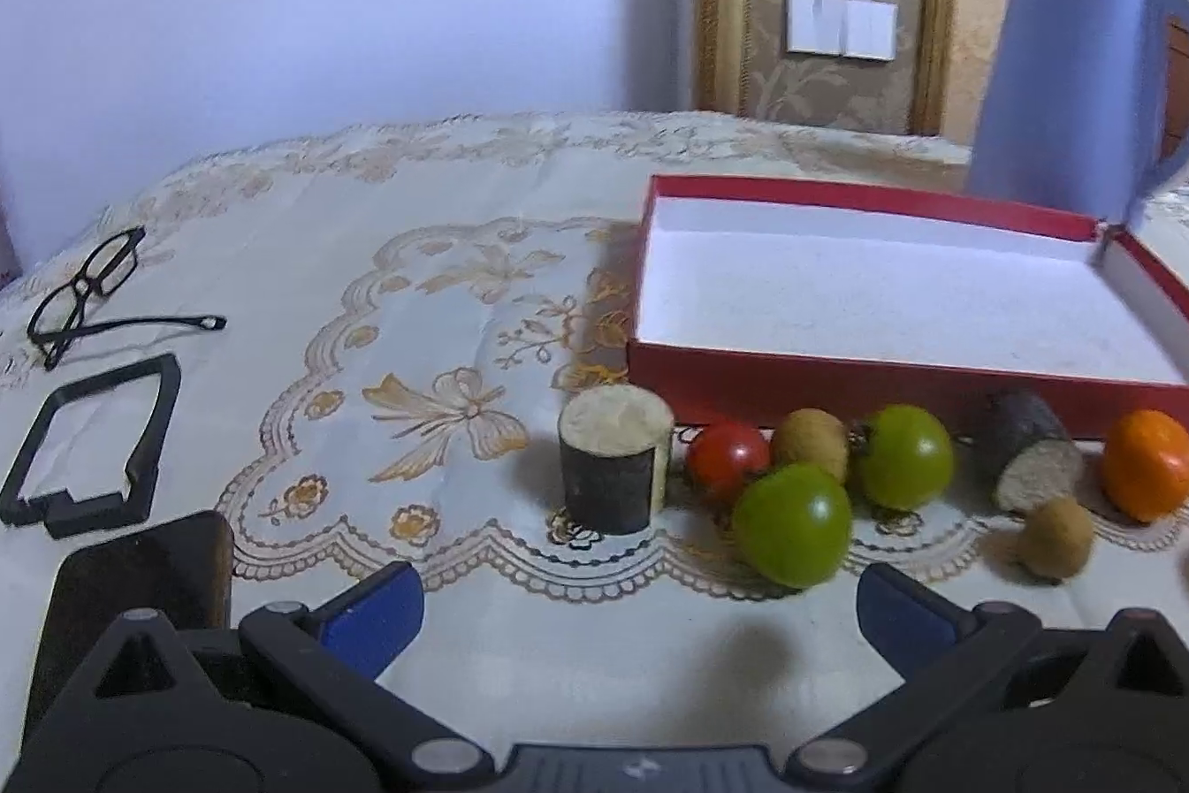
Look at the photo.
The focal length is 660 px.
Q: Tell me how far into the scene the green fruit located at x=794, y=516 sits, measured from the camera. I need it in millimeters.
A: 173
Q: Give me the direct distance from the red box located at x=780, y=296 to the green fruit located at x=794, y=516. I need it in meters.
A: 0.173
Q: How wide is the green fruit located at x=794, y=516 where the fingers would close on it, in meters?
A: 0.034
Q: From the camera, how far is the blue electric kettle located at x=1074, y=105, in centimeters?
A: 34.8
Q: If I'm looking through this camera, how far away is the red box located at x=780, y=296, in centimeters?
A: 32.1
